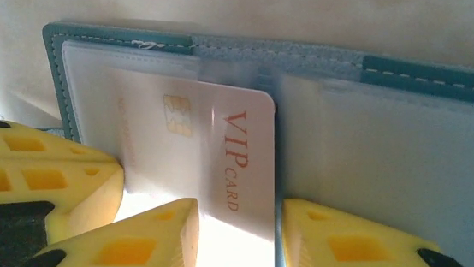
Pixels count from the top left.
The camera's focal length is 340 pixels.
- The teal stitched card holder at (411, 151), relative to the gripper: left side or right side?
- Right.
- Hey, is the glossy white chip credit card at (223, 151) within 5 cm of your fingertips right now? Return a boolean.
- True
